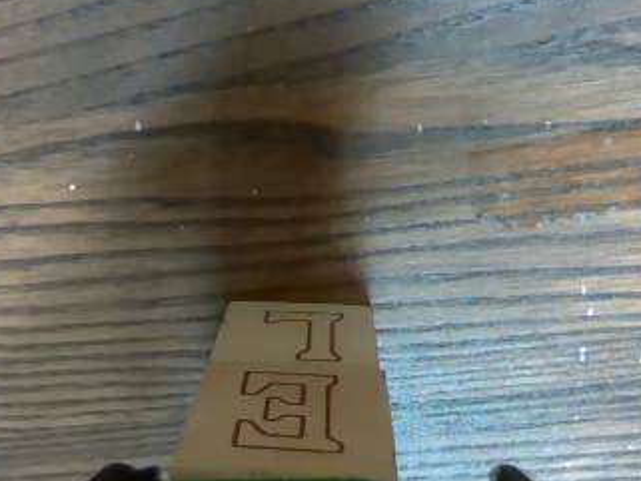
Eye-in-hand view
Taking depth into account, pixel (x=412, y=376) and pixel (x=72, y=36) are 9.9 cm apart.
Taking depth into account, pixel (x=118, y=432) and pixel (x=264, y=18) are 9.9 cm apart.
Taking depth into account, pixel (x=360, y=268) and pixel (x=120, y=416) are 6.7 cm apart.
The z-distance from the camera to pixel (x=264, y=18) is 12.1 cm.
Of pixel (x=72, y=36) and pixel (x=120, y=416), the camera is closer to pixel (x=72, y=36).
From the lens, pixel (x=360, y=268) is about 13.6 cm away.
